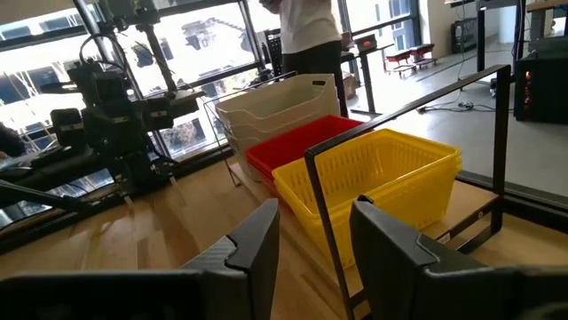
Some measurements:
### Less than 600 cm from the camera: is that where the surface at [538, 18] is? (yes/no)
Yes

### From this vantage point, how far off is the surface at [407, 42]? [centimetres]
It's 566.3 cm away.

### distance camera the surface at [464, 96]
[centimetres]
Roughly 328.5 cm from the viewpoint.

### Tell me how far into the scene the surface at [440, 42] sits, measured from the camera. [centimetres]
About 549.3 cm.

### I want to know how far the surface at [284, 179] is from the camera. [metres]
I'd say 0.312 m.

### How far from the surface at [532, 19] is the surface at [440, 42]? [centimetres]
approx 330.9 cm

